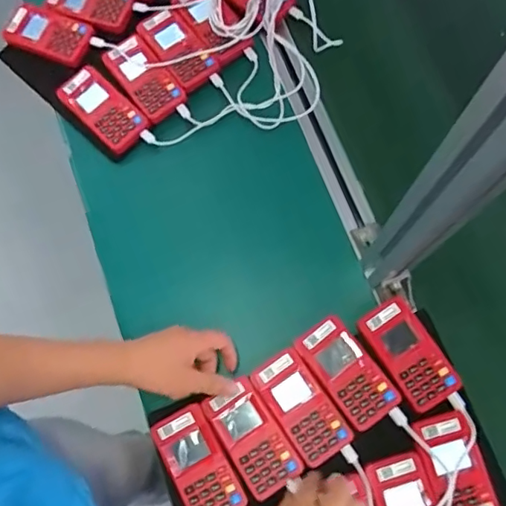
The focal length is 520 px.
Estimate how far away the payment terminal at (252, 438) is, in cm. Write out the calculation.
Endpoints: (216, 397), (277, 491)
Real size ≈ 12.3 cm
Size in pixels = √((277 - 216)² + (491 - 397)²) = 112 px
Depth = focal length × real size / size in pixels = 520 × 12.3 / 112 = 57.1 cm
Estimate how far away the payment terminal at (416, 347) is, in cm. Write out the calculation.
Endpoints: (374, 308), (442, 403)
Real size ≈ 13.1 cm
Size in pixels = √((442 - 374)² + (403 - 308)²) = 117 px
Depth = focal length × real size / size in pixels = 520 × 13.1 / 117 = 58.2 cm
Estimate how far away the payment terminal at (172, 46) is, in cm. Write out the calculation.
Endpoints: (151, 15), (206, 82)
Real size ≈ 11.7 cm
Size in pixels = √((206 - 151)² + (82 - 15)²) = 87 px
Depth = focal length × real size / size in pixels = 520 × 11.7 / 87 = 69.9 cm
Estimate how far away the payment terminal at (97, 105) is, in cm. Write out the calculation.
Endpoints: (70, 77), (136, 143)
Real size ≈ 12.3 cm
Size in pixels = √((136 - 70)² + (143 - 77)²) = 93 px
Depth = focal length × real size / size in pixels = 520 × 12.3 / 93 = 68.8 cm
